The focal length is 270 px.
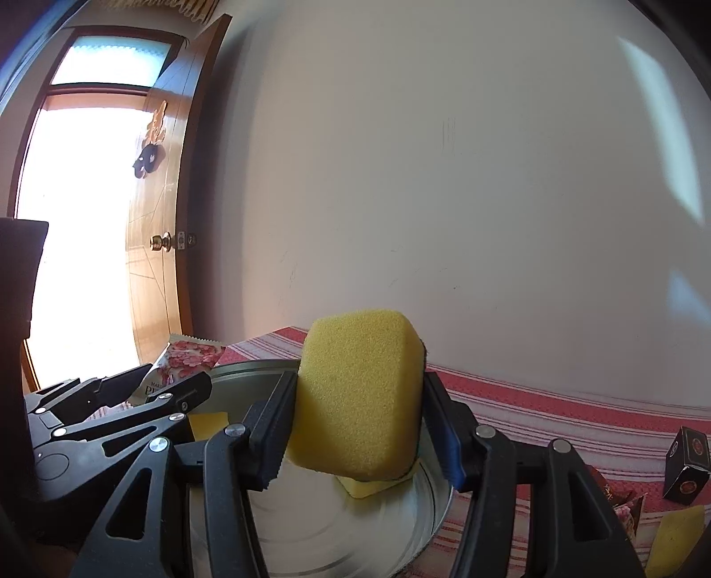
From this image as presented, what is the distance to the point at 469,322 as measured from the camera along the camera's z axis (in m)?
0.407

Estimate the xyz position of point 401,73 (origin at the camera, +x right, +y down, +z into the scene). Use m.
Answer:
(0.078, -0.439, 0.371)

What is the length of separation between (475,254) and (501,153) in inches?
6.60

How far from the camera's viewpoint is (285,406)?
0.092 m

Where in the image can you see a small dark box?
(687, 465)

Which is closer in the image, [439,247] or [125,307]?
[439,247]

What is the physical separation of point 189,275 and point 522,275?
907 millimetres

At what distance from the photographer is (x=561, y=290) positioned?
0.318 meters

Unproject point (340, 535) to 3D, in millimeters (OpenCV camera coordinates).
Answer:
(-13, 161, 143)

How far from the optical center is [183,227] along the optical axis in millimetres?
681

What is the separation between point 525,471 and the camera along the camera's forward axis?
6.0 cm

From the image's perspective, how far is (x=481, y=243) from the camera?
1.228 feet

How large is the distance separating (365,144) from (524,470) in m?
0.520

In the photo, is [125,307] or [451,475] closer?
[451,475]

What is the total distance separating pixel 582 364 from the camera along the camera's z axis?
309mm

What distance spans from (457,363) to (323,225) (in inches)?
14.22

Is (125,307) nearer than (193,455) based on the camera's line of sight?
No

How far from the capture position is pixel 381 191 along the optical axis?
0.448 meters

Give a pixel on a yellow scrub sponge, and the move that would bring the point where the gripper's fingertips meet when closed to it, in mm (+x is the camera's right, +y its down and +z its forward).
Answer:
(360, 391), offset (-1, -6, -32)

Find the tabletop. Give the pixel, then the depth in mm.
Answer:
[556,414], 278 mm
